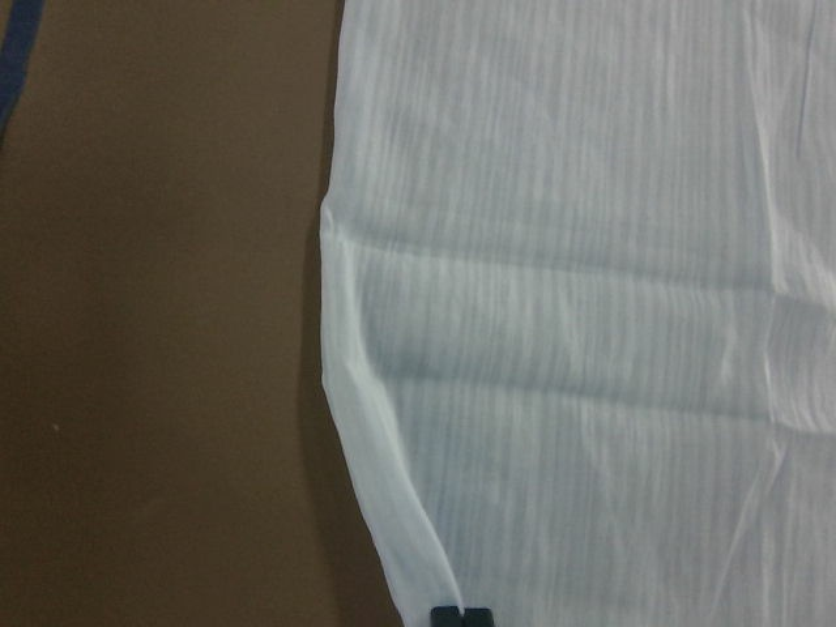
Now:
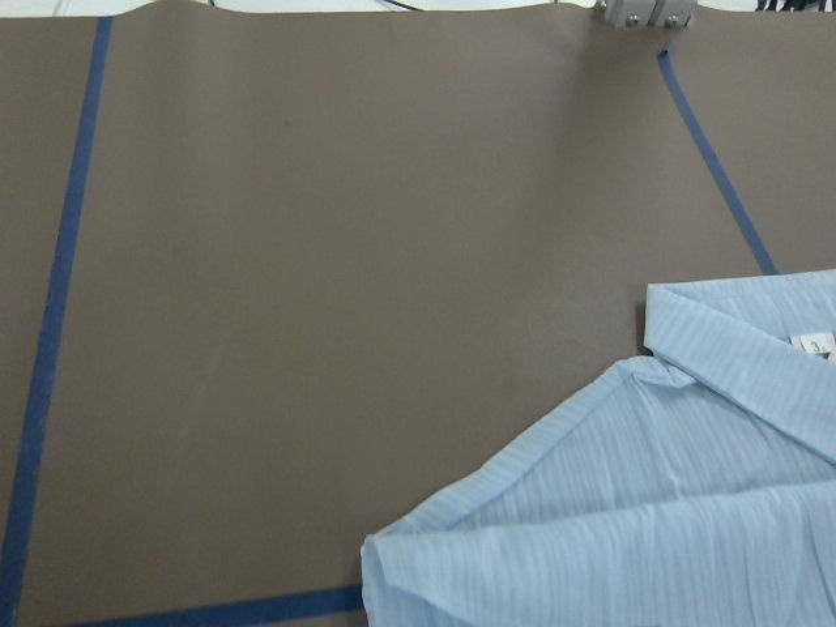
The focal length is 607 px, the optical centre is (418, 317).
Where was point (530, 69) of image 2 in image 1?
out of view
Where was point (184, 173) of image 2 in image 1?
out of view
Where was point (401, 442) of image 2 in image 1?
out of view
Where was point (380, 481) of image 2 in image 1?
out of view
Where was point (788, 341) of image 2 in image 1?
out of view
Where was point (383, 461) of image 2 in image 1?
out of view
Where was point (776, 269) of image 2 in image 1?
out of view
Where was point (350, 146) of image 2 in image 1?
out of view
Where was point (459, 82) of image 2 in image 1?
out of view
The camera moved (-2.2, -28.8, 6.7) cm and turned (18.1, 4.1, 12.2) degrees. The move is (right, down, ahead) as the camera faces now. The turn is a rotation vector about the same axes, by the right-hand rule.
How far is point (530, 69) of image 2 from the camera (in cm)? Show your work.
Same point in image 1: out of view, so can't triangulate
Depth by eye ~ 43.9 cm
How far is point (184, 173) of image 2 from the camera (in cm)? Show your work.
Same point in image 1: out of view, so can't triangulate
Depth by eye ~ 36.3 cm
